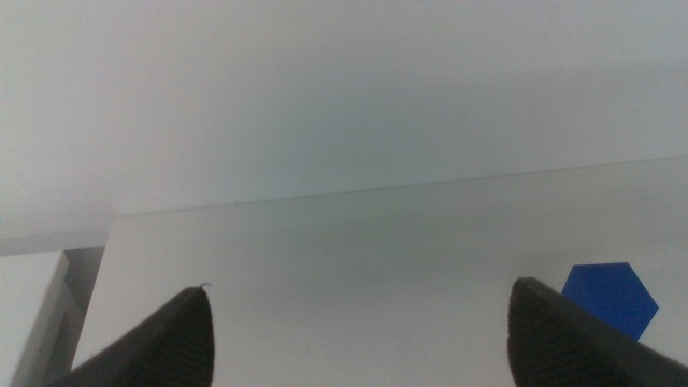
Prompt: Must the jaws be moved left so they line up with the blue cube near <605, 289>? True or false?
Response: False

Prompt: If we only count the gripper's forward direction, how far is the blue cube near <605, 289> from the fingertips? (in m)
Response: 0.262m

